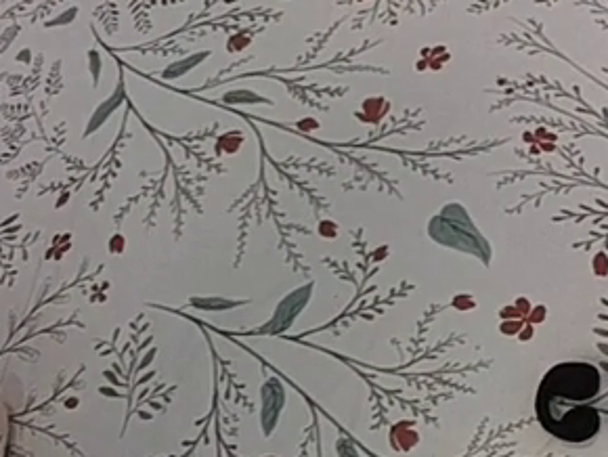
Does the surface at column 388, row 13 lie farther from the camera than the surface at column 535, row 116? (yes/no) yes
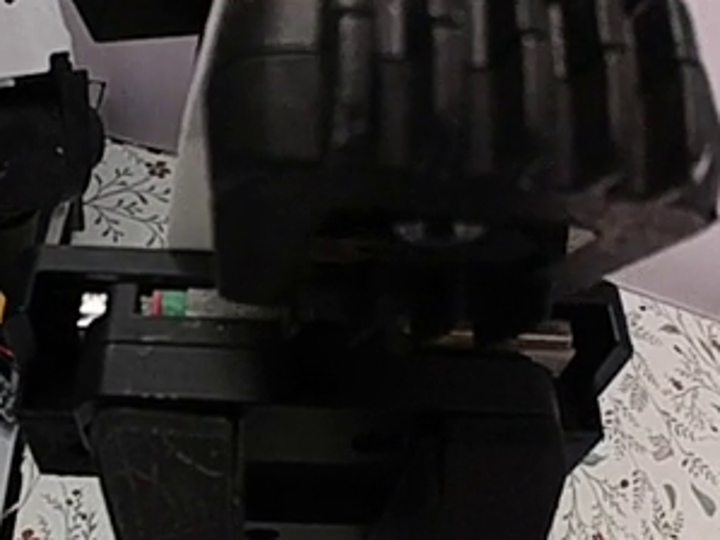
Does the surface at column 639, row 341 lie farther from the camera than the surface at column 124, row 386? (yes/no) yes
